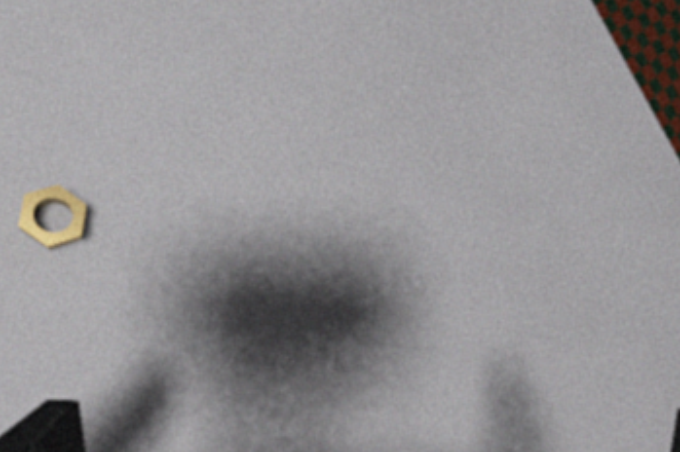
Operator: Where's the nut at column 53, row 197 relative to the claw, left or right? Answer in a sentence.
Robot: In this image, the nut at column 53, row 197 sits on the gripper's left.
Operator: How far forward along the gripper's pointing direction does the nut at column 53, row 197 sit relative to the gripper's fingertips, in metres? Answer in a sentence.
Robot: Counting only the direction the gripper points, the nut at column 53, row 197 is ahead of the jaw tips by 0.082 m.
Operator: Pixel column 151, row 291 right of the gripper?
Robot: No
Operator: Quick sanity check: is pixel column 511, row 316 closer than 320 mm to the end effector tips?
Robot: Yes
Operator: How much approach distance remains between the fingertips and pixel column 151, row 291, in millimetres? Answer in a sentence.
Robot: Depth-wise, along the approach, pixel column 151, row 291 lies in front of the fingers by 89 mm.
